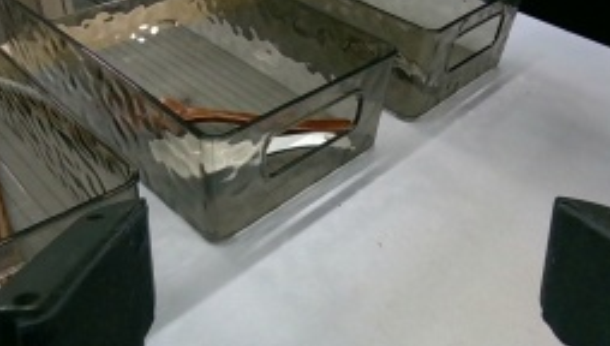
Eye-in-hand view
| camera-nearest of the spot at [68, 92] and the bench at [423, 263] | the bench at [423, 263] |
| the spot at [198, 327] z-depth | 10.1 inches |
| the spot at [560, 126]-the spot at [397, 3] closer to camera | the spot at [560, 126] |
| measured depth of the spot at [260, 145] | 10.8 inches |
| distance camera to the spot at [277, 114] | 10.6 inches |
| measured depth of the spot at [318, 191] | 13.3 inches |
